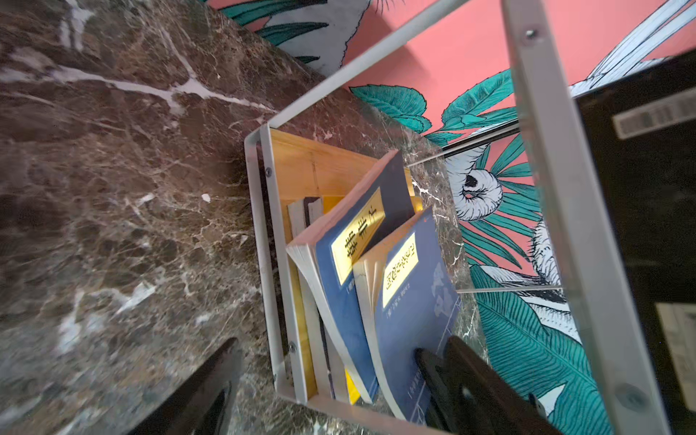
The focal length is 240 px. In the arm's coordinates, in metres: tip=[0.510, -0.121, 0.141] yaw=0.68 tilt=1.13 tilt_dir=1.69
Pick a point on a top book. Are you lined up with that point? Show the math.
Top book: at (373, 210)
Going straight down, the gripper lands at: (204, 340)
Error right in the picture: about 0.079 m
Error up in the picture: about 0.089 m
Picture right, in the arm's axes = (cos(yaw), sin(yaw)) = (cos(0.68), sin(0.68)) = (0.778, 0.629)
Picture up, in the arm's axes = (-sin(yaw), cos(yaw)) = (-0.629, 0.778)
Move = error right * picture right + error up * picture up = 0.079 * (0.778, 0.629) + 0.089 * (-0.629, 0.778) = (0.005, 0.119) m
Goal = tip + move = (0.510, -0.121) + (0.005, 0.119) = (0.515, -0.002) m
Distance to move = sqrt(0.005^2 + 0.119^2) = 0.119 m
Lined up (within 0.02 m)? 0.119 >= 0.02, so no
